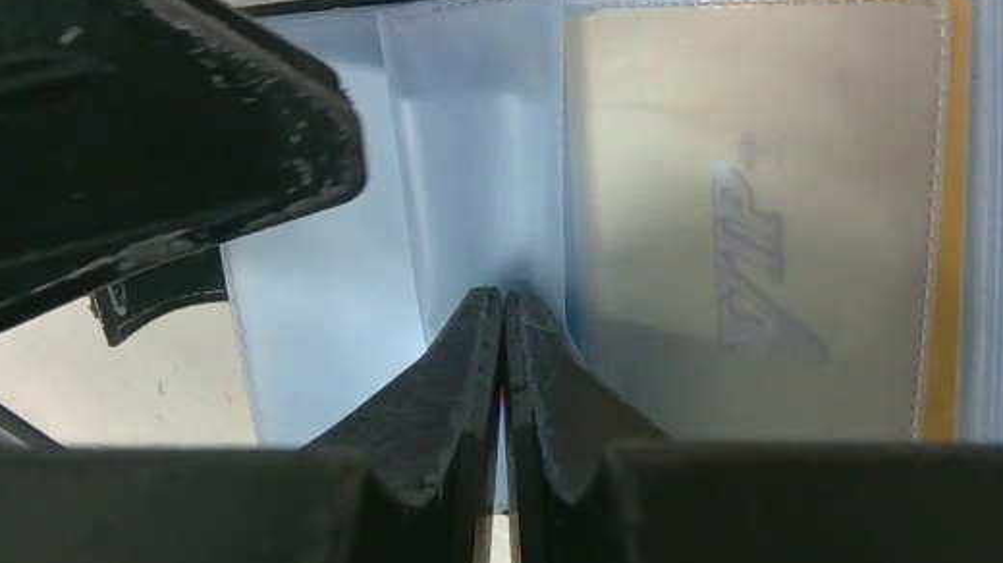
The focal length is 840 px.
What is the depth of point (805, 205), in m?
0.12
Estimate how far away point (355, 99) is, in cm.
14.8
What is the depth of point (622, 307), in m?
0.14
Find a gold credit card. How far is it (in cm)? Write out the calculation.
Location: (766, 120)
Endpoints: (571, 214), (965, 214)
Span in the image = 965 - 571 = 394 px
Actual span: about 5.7 cm
Distance from the camera = focal length * actual span / span in the image = 840 * 5.7 / 394 = 12.2 cm
